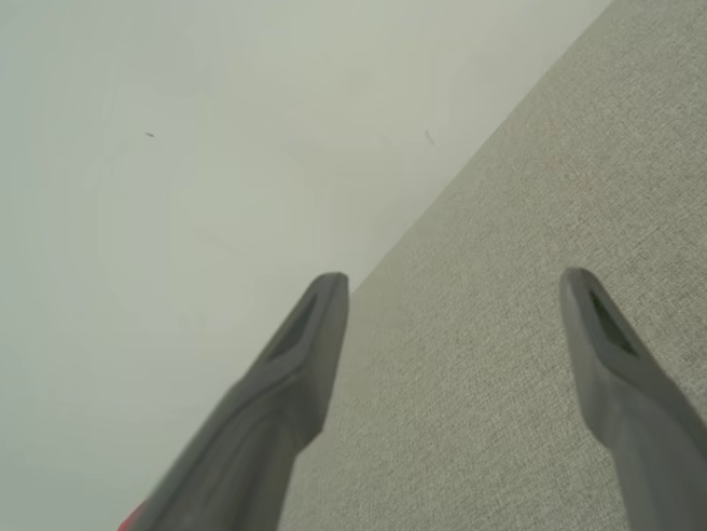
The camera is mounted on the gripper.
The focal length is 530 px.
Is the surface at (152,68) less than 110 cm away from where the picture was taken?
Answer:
Yes
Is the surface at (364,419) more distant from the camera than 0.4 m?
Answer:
No
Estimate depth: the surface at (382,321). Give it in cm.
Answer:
About 40.9 cm
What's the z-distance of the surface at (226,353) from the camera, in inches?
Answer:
About 33.3 in
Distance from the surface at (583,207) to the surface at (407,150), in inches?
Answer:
About 16.3 in
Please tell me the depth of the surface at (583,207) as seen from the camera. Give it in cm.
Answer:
About 24.7 cm
